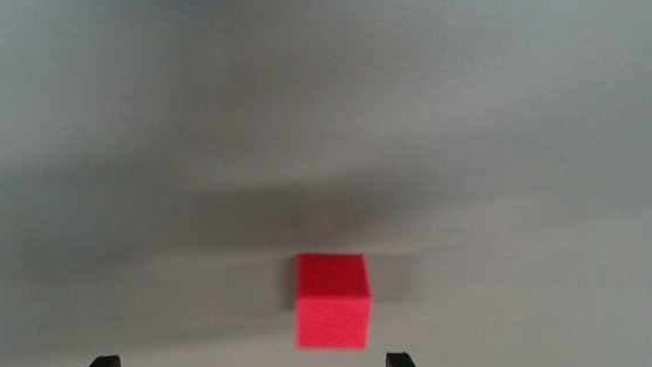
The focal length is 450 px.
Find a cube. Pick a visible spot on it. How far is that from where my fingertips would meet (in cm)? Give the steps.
Where the fingertips would meet: at (254, 360), depth ~ 16.4 cm
Cube: at (332, 300), depth ~ 21.1 cm
Ahead = object depth - fingertip depth = 21.1 - 16.4 = 4.7 cm
Right of the fingertips ~ 3.4 cm
Down from the fingertips ~ -1.1 cm
Straight-line distance = sqrt(ahead**2 + right**2 + down**2) = sqrt(4.7**2 + 3.4**2 + (-1.1)**2) = 5.9 cm
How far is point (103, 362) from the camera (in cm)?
14.0
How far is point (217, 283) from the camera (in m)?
0.25
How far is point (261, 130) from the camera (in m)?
0.20
